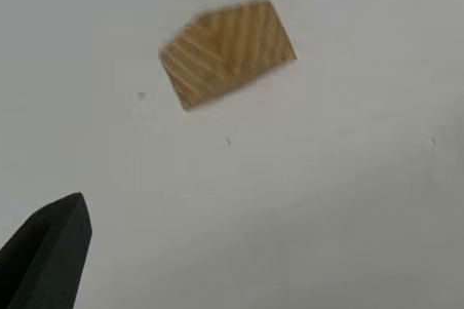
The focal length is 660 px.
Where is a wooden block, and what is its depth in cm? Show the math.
Position in the image: (232, 43)
Edges: (168, 76), (279, 21)
Size in pixels = sqrt((279 - 168)**2 + (76 - 21)**2) = 124 px
Physical size ~ 4.7 cm
Distance = focal length * physical size / size in pixels = 660 * 4.7 / 124 = 25.0 cm
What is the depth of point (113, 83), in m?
0.258
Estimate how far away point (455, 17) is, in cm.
25.1
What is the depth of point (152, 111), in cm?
25.9
